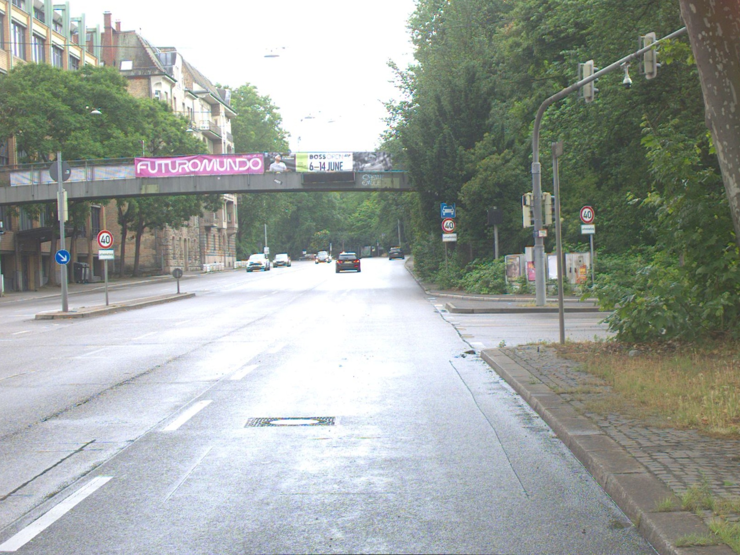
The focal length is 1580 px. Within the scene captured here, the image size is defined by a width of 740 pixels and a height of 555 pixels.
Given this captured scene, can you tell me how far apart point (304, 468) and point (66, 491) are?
1.79 meters

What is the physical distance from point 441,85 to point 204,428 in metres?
56.9

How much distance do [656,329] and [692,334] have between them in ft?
5.05

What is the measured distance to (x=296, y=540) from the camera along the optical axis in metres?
8.66

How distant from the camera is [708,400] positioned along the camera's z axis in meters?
14.4

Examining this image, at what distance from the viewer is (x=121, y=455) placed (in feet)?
40.8

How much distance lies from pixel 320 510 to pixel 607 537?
1.80 meters

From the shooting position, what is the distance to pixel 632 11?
5436 cm

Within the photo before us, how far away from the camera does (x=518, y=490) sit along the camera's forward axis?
10.3 meters

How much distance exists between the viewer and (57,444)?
13166 millimetres

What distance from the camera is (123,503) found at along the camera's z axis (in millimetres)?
9823

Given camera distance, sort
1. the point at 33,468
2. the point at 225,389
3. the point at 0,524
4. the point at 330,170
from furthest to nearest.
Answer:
the point at 330,170 > the point at 225,389 > the point at 33,468 > the point at 0,524

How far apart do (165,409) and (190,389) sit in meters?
2.43

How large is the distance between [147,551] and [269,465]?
11.1 ft

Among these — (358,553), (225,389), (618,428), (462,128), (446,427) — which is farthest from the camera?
(462,128)

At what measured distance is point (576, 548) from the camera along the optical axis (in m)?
8.28

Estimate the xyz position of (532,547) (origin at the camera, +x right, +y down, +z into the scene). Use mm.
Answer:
(852, 1414, 8348)

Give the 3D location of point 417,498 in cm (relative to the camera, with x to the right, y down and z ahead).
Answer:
(31, 140, 1010)

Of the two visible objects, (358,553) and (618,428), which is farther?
(618,428)

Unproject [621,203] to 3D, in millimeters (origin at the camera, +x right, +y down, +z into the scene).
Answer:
(8992, -2644, 56679)

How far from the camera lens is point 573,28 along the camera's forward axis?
6095 centimetres

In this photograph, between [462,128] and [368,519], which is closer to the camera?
[368,519]

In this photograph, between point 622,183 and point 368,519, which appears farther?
point 622,183
